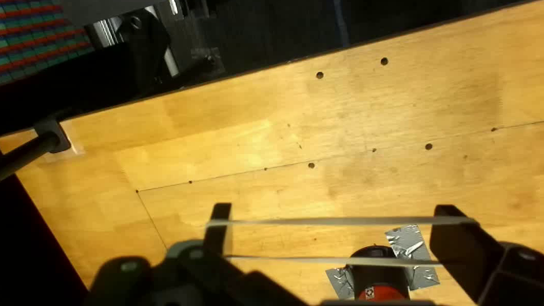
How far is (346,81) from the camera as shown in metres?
0.494

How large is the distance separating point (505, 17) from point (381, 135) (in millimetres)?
190

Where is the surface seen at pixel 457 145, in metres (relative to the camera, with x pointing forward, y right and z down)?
(0.505, 0.245, -0.010)

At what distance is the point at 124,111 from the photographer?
571 mm

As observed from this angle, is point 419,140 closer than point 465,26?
No

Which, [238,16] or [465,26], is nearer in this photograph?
[465,26]

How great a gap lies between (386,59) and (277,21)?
0.937 metres

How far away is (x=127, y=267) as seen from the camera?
104 mm

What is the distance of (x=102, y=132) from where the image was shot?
59.5cm

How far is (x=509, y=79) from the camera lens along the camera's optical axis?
0.459m

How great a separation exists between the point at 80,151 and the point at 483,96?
599 mm

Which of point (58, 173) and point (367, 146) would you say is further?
point (58, 173)

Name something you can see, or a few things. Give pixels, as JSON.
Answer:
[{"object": "rubber band", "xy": [332, 221]}]

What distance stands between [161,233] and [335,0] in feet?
3.203

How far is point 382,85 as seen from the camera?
1.600ft

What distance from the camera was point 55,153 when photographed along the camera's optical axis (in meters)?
0.628

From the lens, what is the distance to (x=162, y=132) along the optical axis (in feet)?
1.891

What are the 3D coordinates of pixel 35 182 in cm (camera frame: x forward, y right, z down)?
(66.9, -42.8, 5.3)
